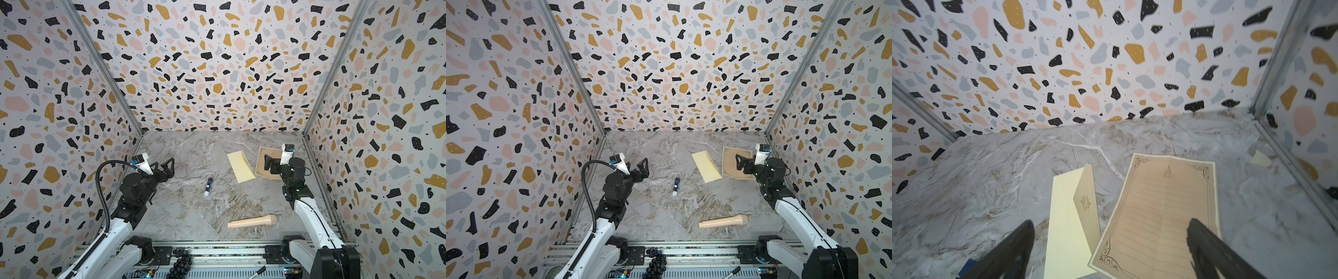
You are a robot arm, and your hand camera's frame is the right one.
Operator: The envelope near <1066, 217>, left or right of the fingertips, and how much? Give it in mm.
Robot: left 96
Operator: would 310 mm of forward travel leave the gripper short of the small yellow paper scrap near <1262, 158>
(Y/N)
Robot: N
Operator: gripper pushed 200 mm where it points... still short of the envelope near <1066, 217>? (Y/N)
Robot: N
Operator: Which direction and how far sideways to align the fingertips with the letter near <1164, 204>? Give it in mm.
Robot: right 109
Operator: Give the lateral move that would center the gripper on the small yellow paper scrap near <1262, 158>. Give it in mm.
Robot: right 324
